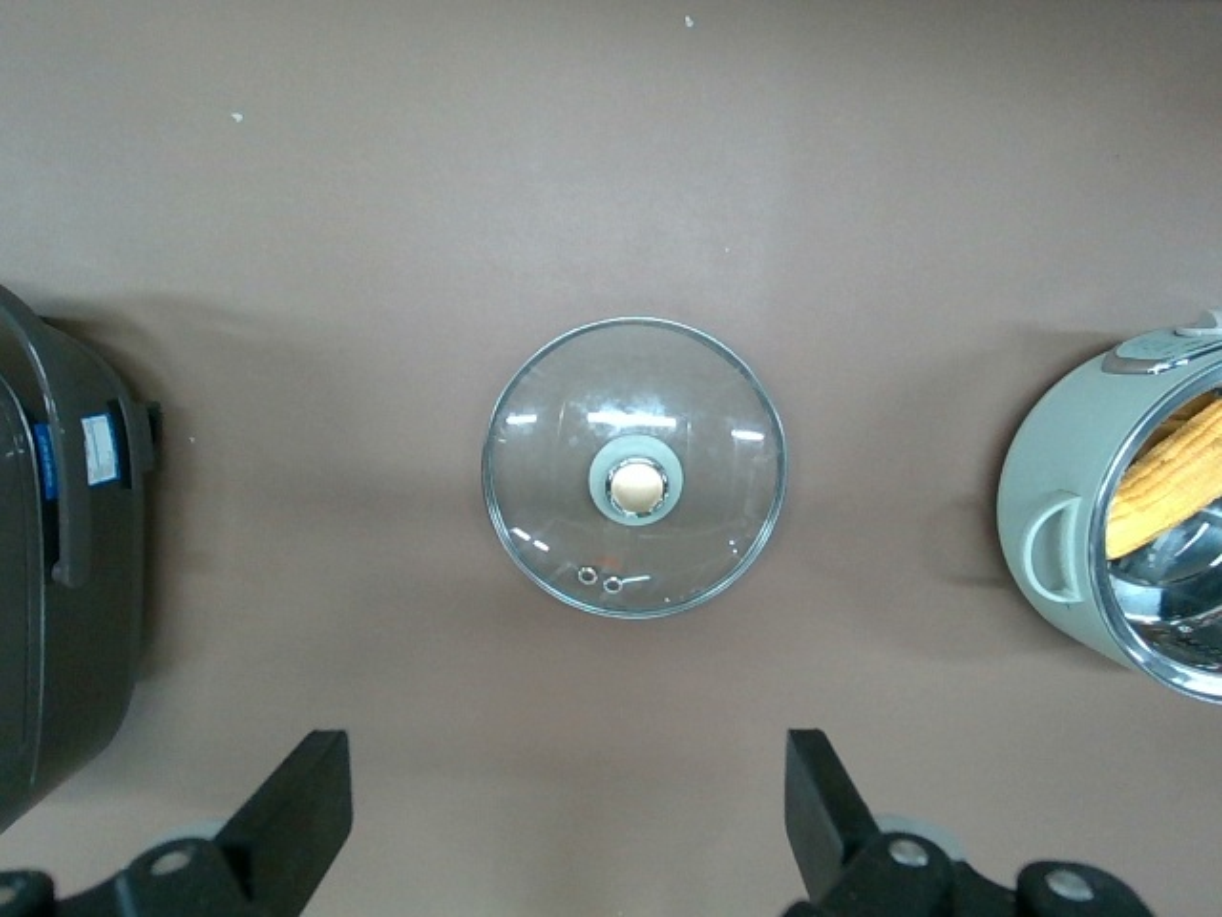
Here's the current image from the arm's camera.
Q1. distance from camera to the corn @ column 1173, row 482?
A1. 518 millimetres

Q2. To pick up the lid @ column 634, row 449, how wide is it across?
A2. 238 millimetres

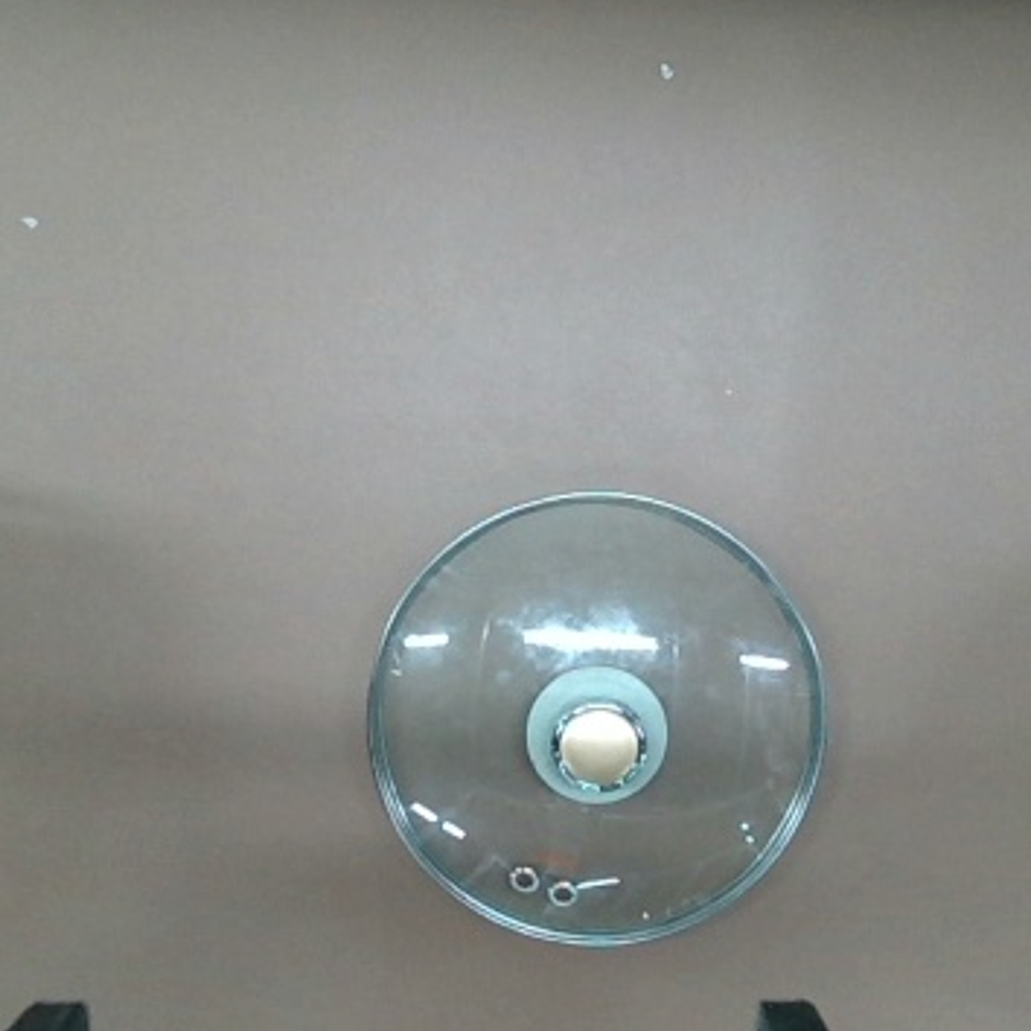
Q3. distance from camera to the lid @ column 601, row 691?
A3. 566 millimetres

